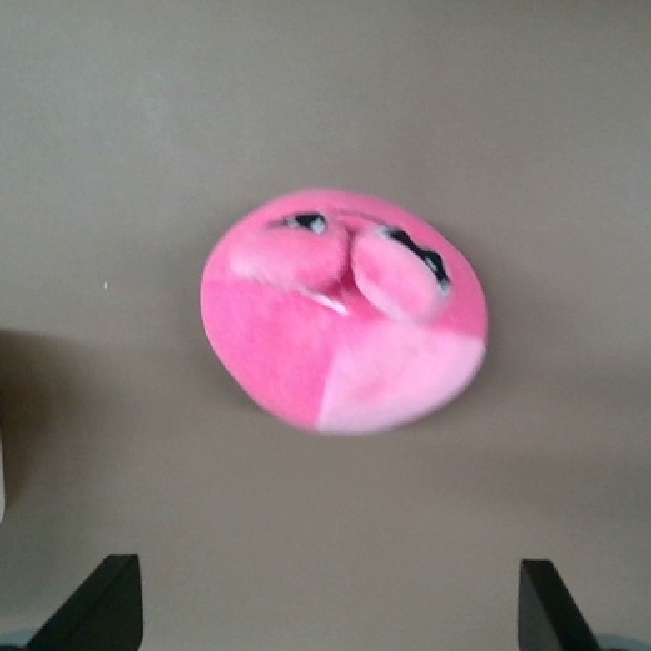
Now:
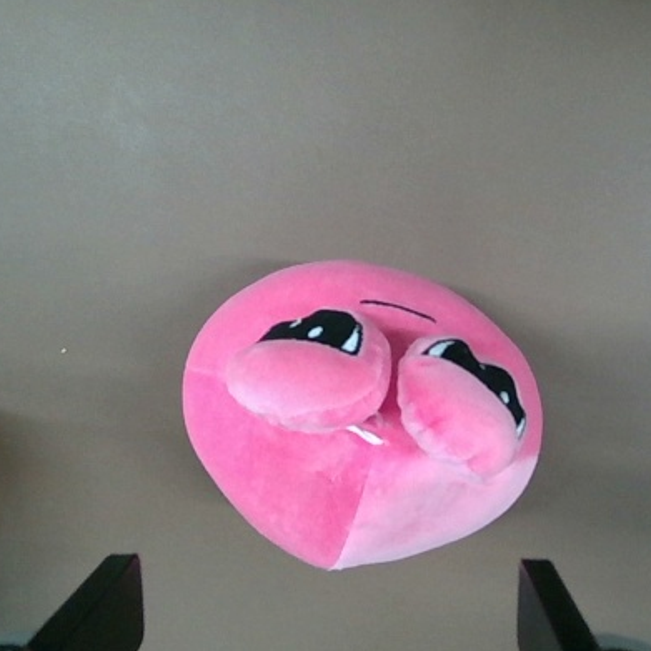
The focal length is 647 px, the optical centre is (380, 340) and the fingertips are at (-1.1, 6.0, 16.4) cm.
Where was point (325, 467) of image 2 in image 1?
[307, 336]
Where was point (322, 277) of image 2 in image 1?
[305, 200]
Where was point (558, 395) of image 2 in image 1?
[509, 305]
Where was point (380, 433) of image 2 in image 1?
[345, 303]
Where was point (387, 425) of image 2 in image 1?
[349, 295]
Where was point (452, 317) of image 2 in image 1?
[401, 222]
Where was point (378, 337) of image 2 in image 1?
[340, 228]
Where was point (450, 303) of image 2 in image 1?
[403, 216]
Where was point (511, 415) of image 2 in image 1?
[434, 274]
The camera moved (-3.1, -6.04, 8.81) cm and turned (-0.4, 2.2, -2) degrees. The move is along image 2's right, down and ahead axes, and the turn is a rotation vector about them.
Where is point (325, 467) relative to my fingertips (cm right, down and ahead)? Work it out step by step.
Same point in image 1: (307, 336)
Lens distortion: small
Corrected for the turn = (307, 336) rotated by (0.4, -2.2, 2) degrees = (282, 328)
Disparity in y = 328 - 467 = -139 px
Pixels from centre = 328 - 340 = -12 px
Depth = (focal length * move down - pixels from centre * move ahead) / disparity = (647 * (-6.04) - (-12) * 8.81) / (-139) = (-3907.88 - (-105.72)) / (-139) = -3802.16 / (-139) = 27.4 cm
Right of the camera = (x - centre x) * depth / focal length = (325 - 380) * 27.4 / 647 = -2.3 cm
Down from the camera = (y - centre y) * depth / focal length = (467 - 340) * 27.4 / 647 = 5.4 cm
From the fingertips = (right, down, depth) - fingertips = (-2.3, 5.4, 27.4) - (-1.1, 6.0, 16.4) = (-1.2, -0.6, 11.0) cm
Between the fingers? no
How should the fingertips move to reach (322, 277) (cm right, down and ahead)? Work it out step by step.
Same point in image 1: (305, 200)
Lens distortion: small
Corrected for the turn = (305, 200) rotated by (0.4, -2.2, 2) degrees = (285, 192)
Disparity in y = 192 - 277 = -85 px
Pixels from centre = 192 - 340 = -148 px
Depth = (focal length * move down - pixels from centre * move ahead) / disparity = (647 * (-6.04) - (-148) * 8.81) / (-85) = (-3907.88 - (-1303.88)) / (-85) = -2604 / (-85) = 30.6 cm
Right of the camera = (x - centre x) * depth / focal length = (322 - 380) * 30.6 / 647 = -2.7 cm
Down from the camera = (y - centre y) * depth / focal length = (277 - 340) * 30.6 / 647 = -3.0 cm
From the fingertips = (right, down, depth) - fingertips = (-2.7, -3.0, 30.6) - (-1.1, 6.0, 16.4) = (-1.6, -9.0, 14.2) cm
Between the fingers? no
